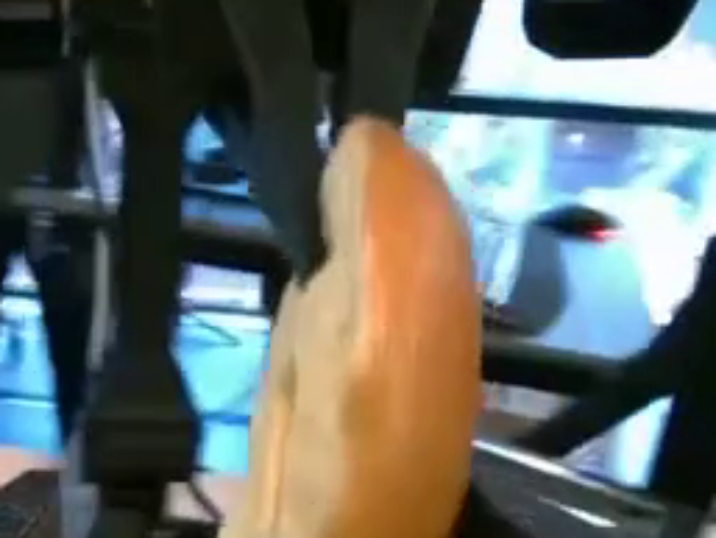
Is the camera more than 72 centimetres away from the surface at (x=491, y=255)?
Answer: Yes
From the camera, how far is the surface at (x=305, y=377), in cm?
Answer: 10.9 centimetres
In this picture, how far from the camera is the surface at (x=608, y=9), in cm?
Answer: 25.4 centimetres
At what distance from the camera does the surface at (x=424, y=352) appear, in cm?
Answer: 9.7 centimetres
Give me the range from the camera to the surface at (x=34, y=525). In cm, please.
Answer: 8.3 centimetres
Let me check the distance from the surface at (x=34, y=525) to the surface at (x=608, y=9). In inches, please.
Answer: 8.5 inches
